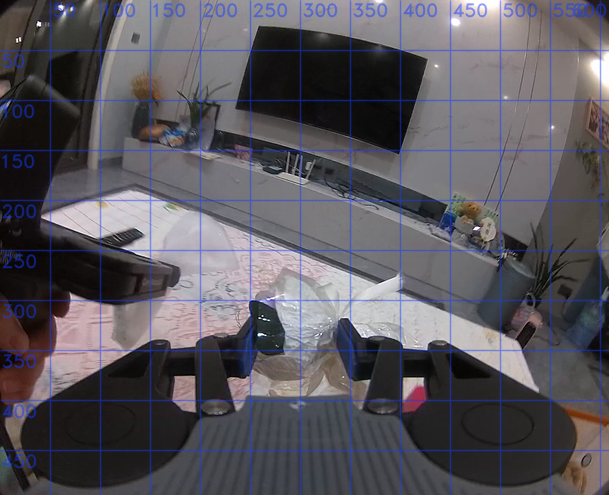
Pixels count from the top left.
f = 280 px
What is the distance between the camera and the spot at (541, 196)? 1.40 m.
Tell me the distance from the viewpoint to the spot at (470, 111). 1.41 m.
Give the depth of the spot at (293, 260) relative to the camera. 0.60 m.
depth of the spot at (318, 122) 1.68 m.
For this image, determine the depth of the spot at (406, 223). 1.61 m.
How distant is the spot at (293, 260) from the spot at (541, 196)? 1.90 m.
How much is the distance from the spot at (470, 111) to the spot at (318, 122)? 1.00 m.
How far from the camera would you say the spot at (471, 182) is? 1.57 m.
